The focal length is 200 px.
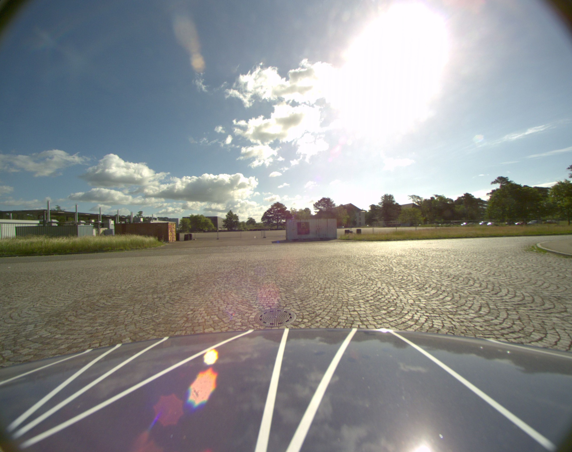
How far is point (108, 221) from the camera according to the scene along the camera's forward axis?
215 feet

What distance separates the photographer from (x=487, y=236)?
2351 centimetres

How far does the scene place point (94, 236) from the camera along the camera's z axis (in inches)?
835

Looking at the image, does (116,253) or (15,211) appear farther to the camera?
(15,211)

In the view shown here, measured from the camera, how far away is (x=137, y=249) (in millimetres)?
18442

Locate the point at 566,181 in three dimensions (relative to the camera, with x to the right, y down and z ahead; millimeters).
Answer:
(61115, -10132, 43950)

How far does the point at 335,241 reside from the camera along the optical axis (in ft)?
74.2

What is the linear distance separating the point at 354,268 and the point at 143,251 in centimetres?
1770

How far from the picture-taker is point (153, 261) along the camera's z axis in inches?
436

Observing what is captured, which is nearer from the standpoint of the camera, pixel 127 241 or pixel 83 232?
pixel 127 241

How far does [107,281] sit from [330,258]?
909 cm

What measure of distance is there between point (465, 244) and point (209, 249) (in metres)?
21.0

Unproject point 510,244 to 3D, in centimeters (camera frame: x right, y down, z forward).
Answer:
(1768, 129, 1589)

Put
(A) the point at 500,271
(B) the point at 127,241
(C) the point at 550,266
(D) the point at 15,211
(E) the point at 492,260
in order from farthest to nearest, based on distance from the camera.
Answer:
(D) the point at 15,211, (B) the point at 127,241, (E) the point at 492,260, (C) the point at 550,266, (A) the point at 500,271

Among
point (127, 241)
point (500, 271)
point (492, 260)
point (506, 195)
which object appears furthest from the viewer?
point (506, 195)

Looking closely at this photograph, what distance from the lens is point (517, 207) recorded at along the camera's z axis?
165 ft

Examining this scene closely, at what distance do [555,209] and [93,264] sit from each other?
250 ft

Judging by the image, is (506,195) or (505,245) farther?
(506,195)

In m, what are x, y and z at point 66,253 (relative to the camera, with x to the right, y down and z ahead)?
(-18.31, 2.11, 16.71)

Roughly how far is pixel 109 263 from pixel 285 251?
9.90 metres

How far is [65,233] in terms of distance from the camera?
928 inches

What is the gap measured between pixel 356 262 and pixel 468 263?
14.6 ft

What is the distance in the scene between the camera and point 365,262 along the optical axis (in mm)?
8987
